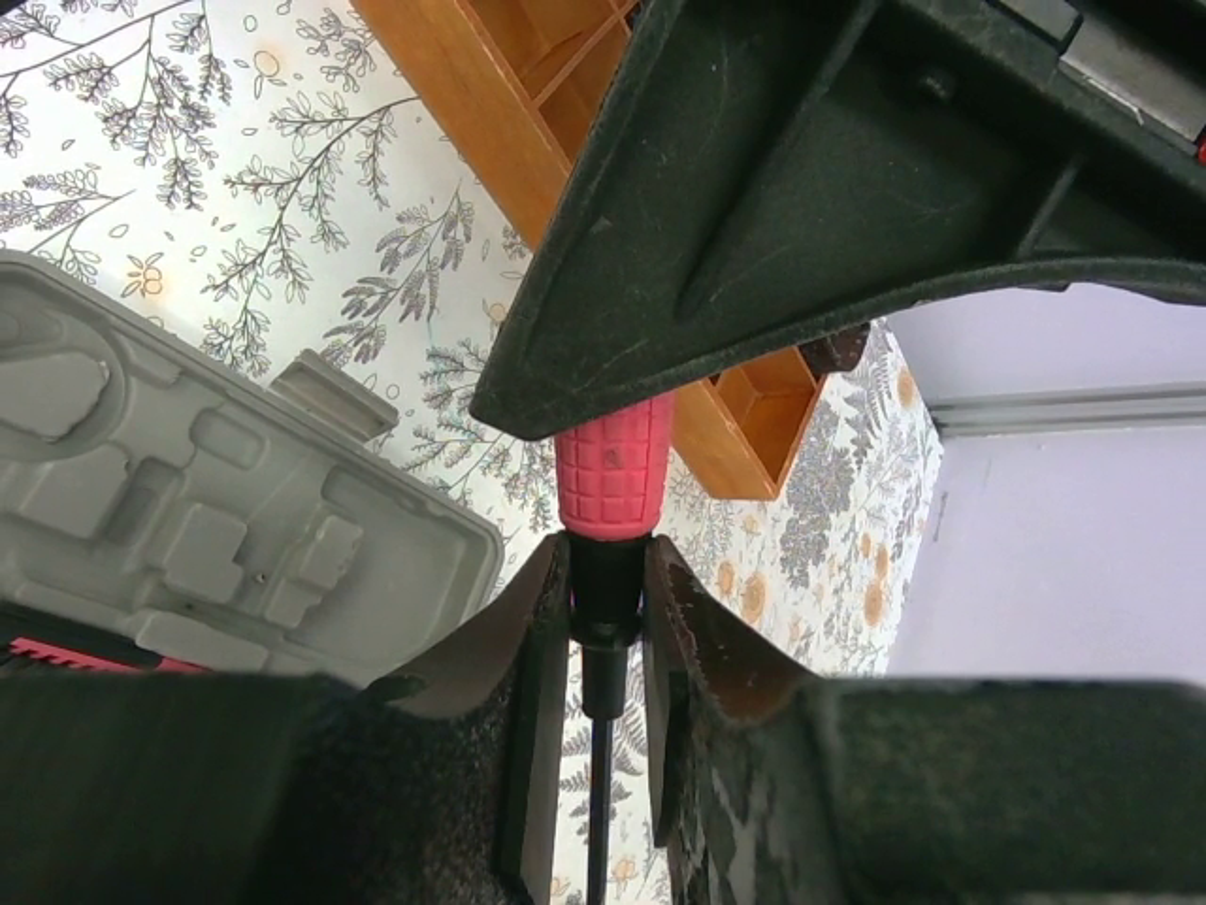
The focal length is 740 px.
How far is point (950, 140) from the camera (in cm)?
10.5
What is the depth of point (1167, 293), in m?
0.11
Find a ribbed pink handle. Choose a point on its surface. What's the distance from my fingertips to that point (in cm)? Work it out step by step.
Where the fingertips would meet: at (606, 553), depth: about 14.9 cm
Ribbed pink handle: at (613, 460), depth: about 13.0 cm
Forward = object depth - fingertip depth = 13.0 - 14.9 = -1.9 cm
Right of the fingertips: about 0.1 cm
Down from the fingertips: about -1.9 cm
Distance = sqrt(forward^2 + right^2 + down^2) = sqrt((-1.9)^2 + 0.1^2 + (-1.9)^2) = 2.7 cm
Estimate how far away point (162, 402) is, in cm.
23.3
